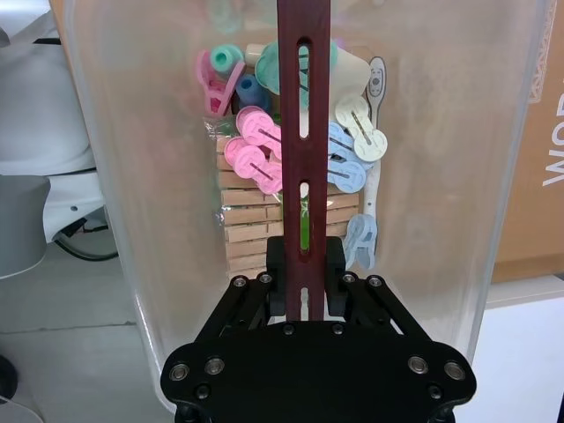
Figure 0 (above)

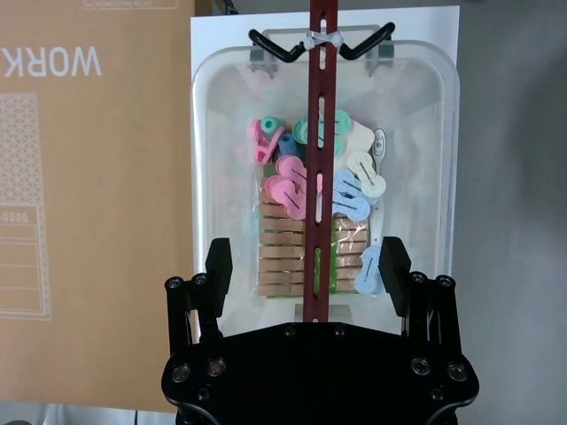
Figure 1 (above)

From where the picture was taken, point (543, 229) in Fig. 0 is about 42.1 centimetres away.
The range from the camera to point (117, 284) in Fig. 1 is 49.2 centimetres.
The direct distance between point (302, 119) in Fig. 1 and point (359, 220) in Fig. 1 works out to 13.2 centimetres.
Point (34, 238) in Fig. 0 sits 33.9 centimetres from the camera.
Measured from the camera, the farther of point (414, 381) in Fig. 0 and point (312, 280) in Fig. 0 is point (312, 280) in Fig. 0.
